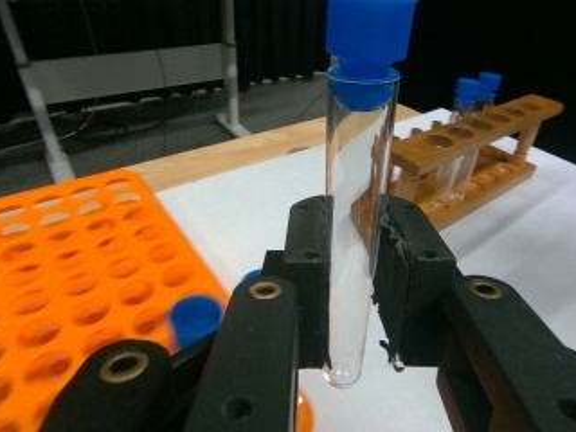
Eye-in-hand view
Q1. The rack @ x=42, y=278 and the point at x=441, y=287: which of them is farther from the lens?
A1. The rack @ x=42, y=278, I'd say.

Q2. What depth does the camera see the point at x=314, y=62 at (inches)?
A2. Close to 101.3 in.

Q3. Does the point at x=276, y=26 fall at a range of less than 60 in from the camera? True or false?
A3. false

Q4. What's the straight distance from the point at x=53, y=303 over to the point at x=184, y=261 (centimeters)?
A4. That's roughly 6.7 cm.

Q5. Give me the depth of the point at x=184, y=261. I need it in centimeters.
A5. That's 23.2 cm.

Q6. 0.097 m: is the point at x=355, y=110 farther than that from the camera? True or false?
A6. false

